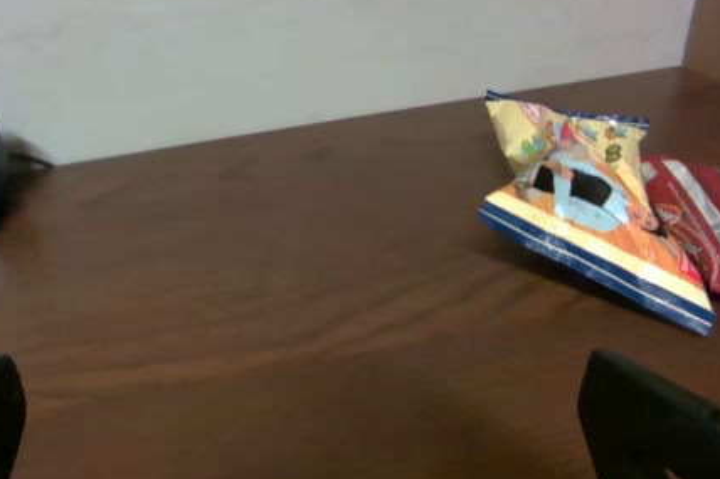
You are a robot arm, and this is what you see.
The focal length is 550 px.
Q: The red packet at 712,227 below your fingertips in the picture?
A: no
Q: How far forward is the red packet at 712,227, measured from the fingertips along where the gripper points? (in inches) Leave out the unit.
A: 9.4
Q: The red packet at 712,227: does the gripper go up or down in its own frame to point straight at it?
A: down
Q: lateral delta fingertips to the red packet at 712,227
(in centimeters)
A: right: 26.5
